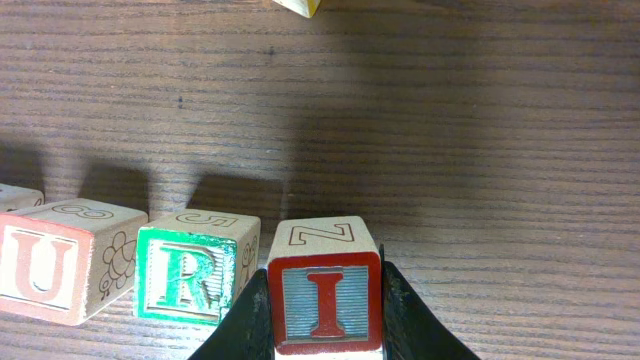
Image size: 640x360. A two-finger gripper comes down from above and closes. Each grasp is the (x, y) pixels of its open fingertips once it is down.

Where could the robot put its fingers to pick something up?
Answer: [[192, 151], [221, 346]]

